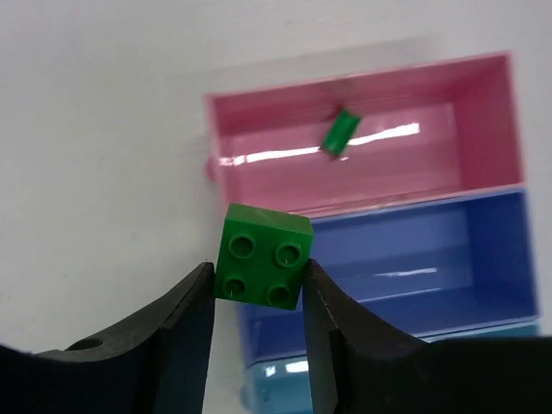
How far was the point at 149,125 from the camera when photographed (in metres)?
0.277

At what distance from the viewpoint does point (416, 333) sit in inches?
8.47

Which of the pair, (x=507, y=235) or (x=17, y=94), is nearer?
(x=507, y=235)

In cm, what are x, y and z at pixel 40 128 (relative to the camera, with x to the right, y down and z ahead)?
(-17.0, -5.7, 27.6)

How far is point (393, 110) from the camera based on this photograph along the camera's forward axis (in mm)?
275

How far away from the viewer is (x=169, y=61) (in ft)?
0.907

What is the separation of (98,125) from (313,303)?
0.773 feet

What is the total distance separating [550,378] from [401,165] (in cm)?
25.8

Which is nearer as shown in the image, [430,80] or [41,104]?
[430,80]

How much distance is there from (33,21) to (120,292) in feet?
0.667

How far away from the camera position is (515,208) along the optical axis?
217 millimetres

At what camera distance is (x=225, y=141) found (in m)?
0.270

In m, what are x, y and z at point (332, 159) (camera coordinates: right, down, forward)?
(0.040, -0.034, 0.276)

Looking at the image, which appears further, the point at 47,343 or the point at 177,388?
the point at 47,343

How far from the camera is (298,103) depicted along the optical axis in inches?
9.67

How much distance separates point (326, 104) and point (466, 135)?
0.097m

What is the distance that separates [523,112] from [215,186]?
230 millimetres

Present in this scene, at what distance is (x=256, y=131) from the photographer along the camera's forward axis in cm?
27.5

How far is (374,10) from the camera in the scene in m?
0.278

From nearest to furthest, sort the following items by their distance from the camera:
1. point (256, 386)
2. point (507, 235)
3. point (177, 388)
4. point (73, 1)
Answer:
point (177, 388)
point (256, 386)
point (507, 235)
point (73, 1)

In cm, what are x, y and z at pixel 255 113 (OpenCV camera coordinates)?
(-1.4, -6.1, 25.3)

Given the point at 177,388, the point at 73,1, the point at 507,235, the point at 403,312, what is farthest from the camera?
the point at 73,1

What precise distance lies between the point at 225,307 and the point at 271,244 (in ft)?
0.512
